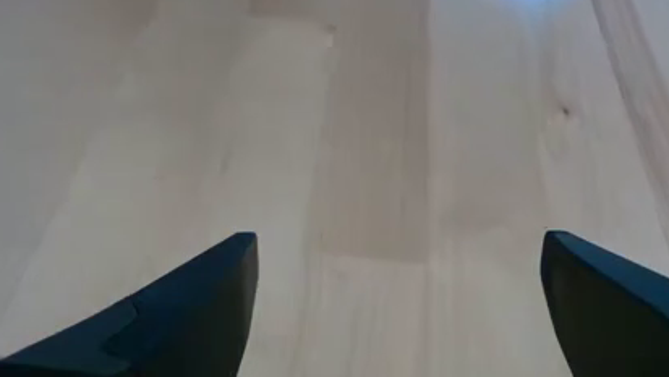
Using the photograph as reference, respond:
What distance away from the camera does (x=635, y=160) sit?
22.6 cm

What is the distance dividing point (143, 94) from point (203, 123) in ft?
0.11

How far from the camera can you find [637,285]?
3.09 inches

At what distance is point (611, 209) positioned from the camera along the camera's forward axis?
0.21m

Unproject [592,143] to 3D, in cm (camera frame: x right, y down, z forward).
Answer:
(11.5, -2.0, 23.1)

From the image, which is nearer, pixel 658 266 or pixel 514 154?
pixel 658 266

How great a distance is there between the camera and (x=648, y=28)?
28.1 centimetres

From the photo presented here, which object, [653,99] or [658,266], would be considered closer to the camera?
[658,266]

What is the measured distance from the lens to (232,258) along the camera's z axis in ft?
0.31

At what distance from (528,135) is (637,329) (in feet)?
0.56

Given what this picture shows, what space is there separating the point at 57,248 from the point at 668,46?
1.007ft

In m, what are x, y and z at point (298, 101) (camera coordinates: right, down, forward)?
(-0.016, -0.040, 0.238)

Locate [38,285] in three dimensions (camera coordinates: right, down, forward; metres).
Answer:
(-0.103, 0.033, 0.184)

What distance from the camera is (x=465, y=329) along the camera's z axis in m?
0.18

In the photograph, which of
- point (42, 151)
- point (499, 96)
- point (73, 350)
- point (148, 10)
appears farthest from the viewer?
point (148, 10)

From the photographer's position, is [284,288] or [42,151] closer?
[284,288]

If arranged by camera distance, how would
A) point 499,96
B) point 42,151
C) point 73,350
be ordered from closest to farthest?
point 73,350 < point 42,151 < point 499,96

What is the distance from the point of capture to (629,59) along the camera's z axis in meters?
0.27

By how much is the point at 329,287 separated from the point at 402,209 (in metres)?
0.04

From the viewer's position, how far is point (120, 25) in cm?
26.3

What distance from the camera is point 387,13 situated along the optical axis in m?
0.28

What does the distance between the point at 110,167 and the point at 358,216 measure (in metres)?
0.10

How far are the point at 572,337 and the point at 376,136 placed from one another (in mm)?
145
